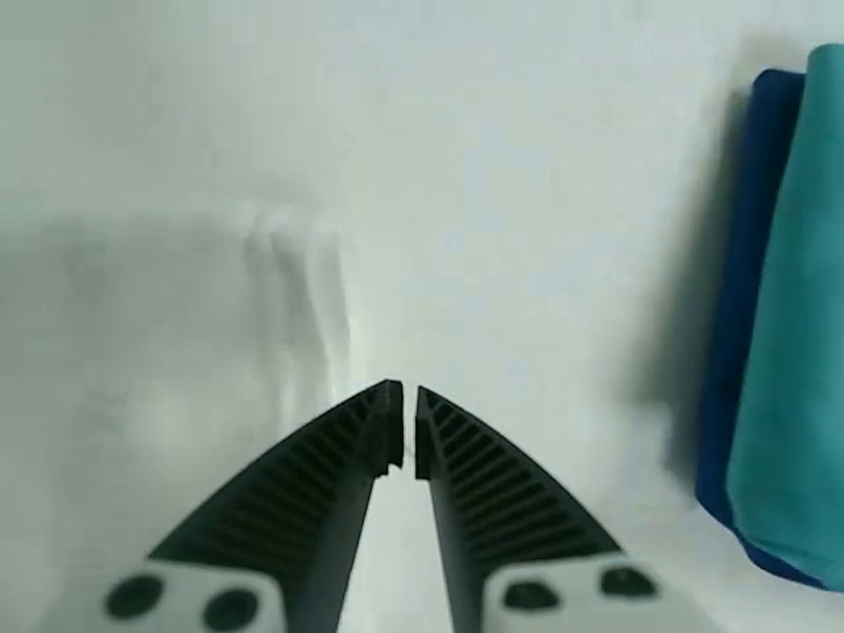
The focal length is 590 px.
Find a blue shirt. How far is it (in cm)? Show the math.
Pixel: (741, 292)
Edge pixels: (708, 511), (779, 71)
Apparent span = sqrt((779 - 708)^2 + (511 - 71)^2) = 446 px
Real span ≈ 12.7 cm
Depth = focal length * real span / apparent span = 590 * 12.7 / 446 = 16.8 cm
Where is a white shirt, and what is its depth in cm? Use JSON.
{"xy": [170, 368], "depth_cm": 18.7}
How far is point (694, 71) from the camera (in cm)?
17.7
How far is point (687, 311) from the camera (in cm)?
18.1
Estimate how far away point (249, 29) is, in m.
0.18
